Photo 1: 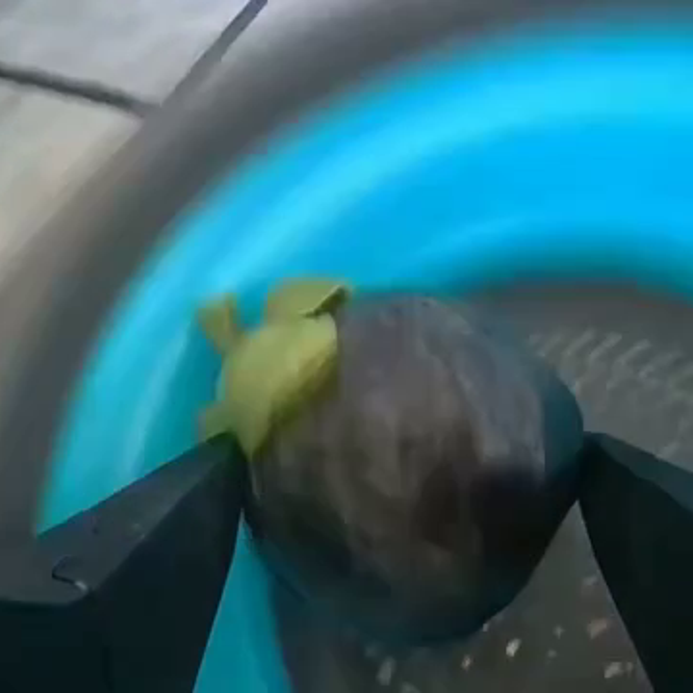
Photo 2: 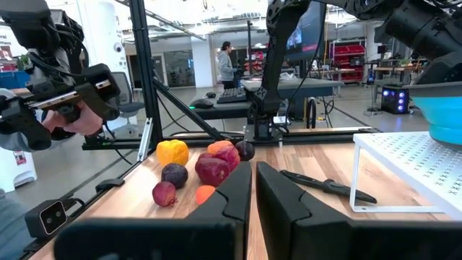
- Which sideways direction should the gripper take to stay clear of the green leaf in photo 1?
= right
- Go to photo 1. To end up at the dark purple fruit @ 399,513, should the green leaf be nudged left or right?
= right
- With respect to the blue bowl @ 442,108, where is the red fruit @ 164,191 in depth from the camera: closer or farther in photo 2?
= farther
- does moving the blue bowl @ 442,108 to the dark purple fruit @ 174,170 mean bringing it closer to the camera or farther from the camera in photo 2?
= farther
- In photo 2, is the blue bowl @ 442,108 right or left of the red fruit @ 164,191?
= right
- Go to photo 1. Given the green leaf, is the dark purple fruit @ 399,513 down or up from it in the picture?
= down
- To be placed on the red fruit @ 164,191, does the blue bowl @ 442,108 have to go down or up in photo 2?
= down
